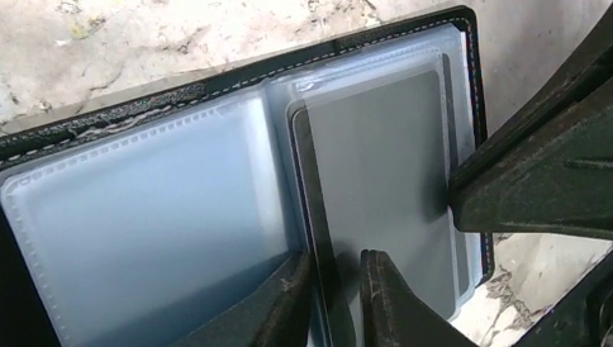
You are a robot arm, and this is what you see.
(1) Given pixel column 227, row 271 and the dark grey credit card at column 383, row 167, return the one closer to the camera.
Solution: Pixel column 227, row 271.
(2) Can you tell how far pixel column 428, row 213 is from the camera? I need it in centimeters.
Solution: Approximately 17.4 cm.
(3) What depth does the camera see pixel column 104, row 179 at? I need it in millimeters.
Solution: Approximately 113 mm.
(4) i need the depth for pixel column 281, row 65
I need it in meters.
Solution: Approximately 0.141 m.
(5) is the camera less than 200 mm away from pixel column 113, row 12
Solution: Yes.
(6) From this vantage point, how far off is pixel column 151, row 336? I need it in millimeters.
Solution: Approximately 123 mm.
